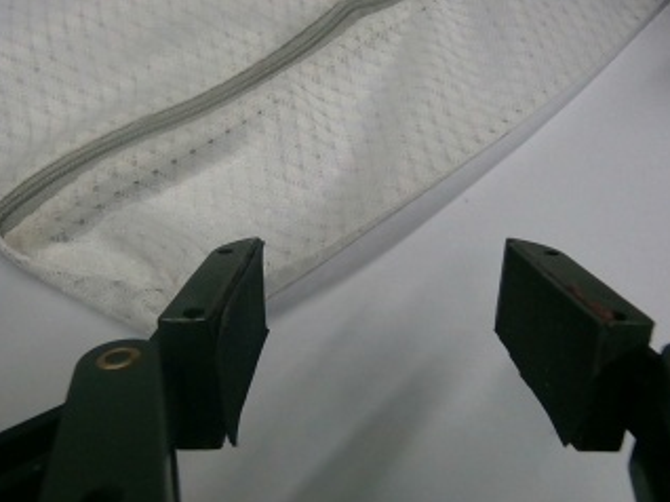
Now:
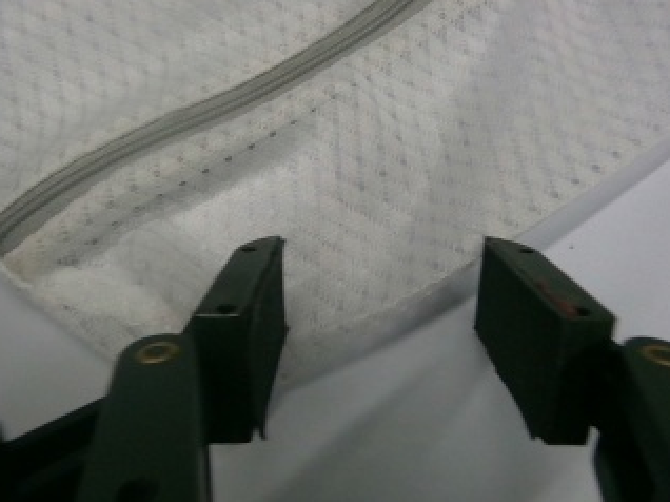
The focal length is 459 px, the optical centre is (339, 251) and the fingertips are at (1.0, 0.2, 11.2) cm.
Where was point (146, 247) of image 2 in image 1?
[126, 225]
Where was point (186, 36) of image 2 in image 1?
[151, 60]
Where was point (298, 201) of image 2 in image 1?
[251, 182]
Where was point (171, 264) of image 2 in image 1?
[148, 238]
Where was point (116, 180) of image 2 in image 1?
[100, 169]
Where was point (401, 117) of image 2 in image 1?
[330, 114]
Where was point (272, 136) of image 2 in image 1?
[227, 132]
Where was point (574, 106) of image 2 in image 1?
[459, 98]
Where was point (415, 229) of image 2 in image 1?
[345, 192]
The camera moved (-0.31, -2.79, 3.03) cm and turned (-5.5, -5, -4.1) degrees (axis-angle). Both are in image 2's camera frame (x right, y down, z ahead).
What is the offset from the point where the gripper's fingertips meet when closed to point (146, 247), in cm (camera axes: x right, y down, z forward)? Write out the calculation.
Match in image 1: (126, 225)
Lens distortion: small
Without the rotation = (126, 225) rotated by (5.5, 5, 4.1) degrees = (175, 169)
Shift in y = 169 − 247 = -78 px
Pixels from centre = 169 − 251 = -82 px
Depth = (focal length × move down − pixels from centre × move ahead) ÷ shift = (459 × (-2.79) − (-82) × 3.03) ÷ (-78) = (-1280.61 − (-248.46)) ÷ (-78) = -1032.15 ÷ (-78) = 13.2 cm
Right of the camera = (x − centre x) × depth ÷ focal length = (146 − 339) × 13.2 ÷ 459 = -5.6 cm
Down from the camera = (y − centre y) × depth ÷ focal length = (247 − 251) × 13.2 ÷ 459 = -0.1 cm
Offset = (right, down, depth) − fingertips = (-5.6, -0.1, 13.2) − (1.0, 0.2, 11.2) = (-6.6, -0.3, 2.0) cm
Between the fingers? no
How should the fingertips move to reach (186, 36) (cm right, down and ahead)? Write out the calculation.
Match in image 1: (151, 60)
Lens distortion: small
Without the rotation = (151, 60) rotated by (5.5, 5, 4.1) degrees = (204, 1)
Shift in y = 1 − 36 = -35 px
Pixels from centre = 1 − 251 = -250 px
Depth = (focal length × move down − pixels from centre × move ahead) ÷ shift = (459 × (-2.79) − (-250) × 3.03) ÷ (-35) = (-1280.61 − (-757.5)) ÷ (-35) = -523.11 ÷ (-35) = 14.9 cm
Right of the camera = (x − centre x) × depth ÷ focal length = (186 − 339) × 14.9 ÷ 459 = -5.0 cm
Down from the camera = (y − centre y) × depth ÷ focal length = (36 − 251) × 14.9 ÷ 459 = -7.0 cm
Offset = (right, down, depth) − fingertips = (-5.0, -7.0, 14.9) − (1.0, 0.2, 11.2) = (-6.0, -7.2, 3.7) cm
Between the fingers? no
